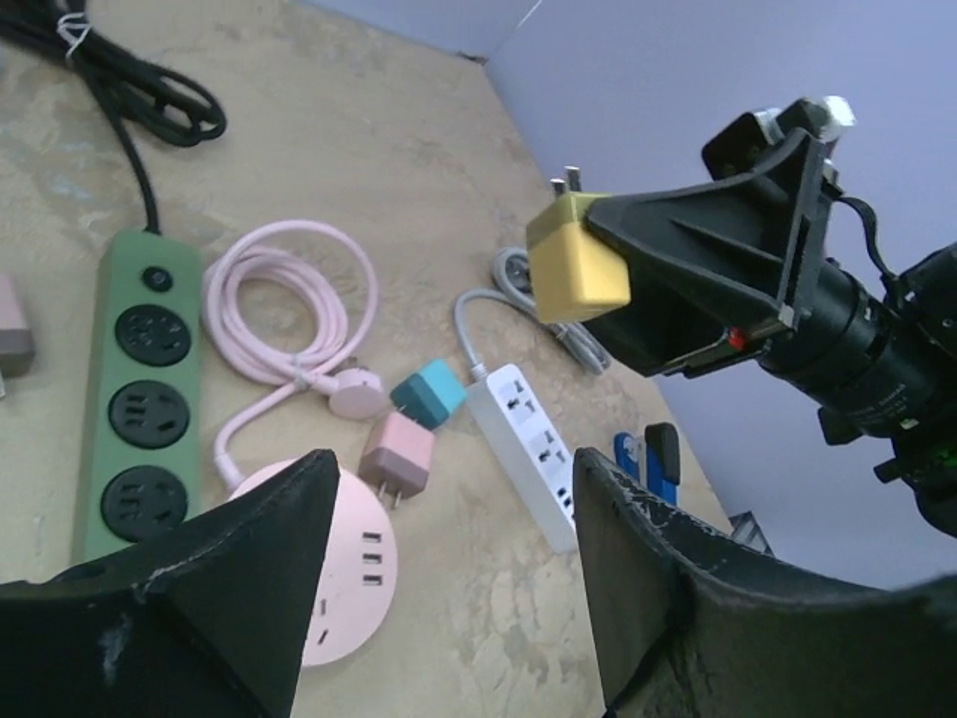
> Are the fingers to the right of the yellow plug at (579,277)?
No
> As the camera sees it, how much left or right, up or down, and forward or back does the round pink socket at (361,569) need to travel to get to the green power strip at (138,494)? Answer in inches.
Left: 3.5 inches; up: 2.2 inches; back: 2.4 inches
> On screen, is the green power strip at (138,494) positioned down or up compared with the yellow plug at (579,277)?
Down
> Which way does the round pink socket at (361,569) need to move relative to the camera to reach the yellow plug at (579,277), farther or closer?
Closer
